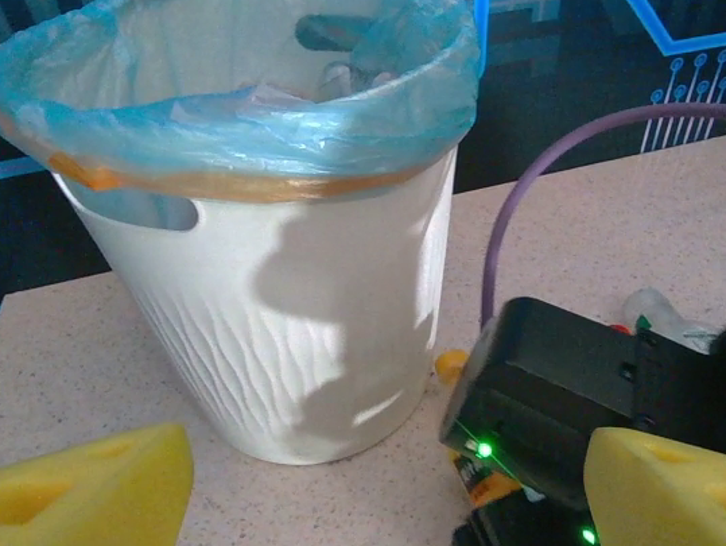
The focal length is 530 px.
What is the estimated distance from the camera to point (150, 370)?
0.507 metres

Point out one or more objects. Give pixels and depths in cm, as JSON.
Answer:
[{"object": "bin", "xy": [298, 344], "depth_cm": 31.3}]

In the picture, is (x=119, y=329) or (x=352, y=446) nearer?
(x=352, y=446)

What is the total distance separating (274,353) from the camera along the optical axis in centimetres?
31.6

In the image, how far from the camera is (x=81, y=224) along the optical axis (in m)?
0.583

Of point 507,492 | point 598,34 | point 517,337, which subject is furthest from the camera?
point 598,34

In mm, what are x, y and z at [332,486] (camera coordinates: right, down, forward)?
(-24, 164, 407)

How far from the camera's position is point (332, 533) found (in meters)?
0.380

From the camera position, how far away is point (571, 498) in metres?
0.188

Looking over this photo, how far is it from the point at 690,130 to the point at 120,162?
31.23 inches

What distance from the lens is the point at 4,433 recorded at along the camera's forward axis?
466 mm

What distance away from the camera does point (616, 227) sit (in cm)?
61.6

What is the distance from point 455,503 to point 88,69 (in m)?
0.385

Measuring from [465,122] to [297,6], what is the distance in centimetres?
21.8

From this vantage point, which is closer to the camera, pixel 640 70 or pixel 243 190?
pixel 243 190

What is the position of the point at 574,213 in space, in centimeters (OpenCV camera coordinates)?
(26.4, -7.4, 64.3)

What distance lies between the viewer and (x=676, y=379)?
0.591ft

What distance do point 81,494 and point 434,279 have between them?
0.308 m
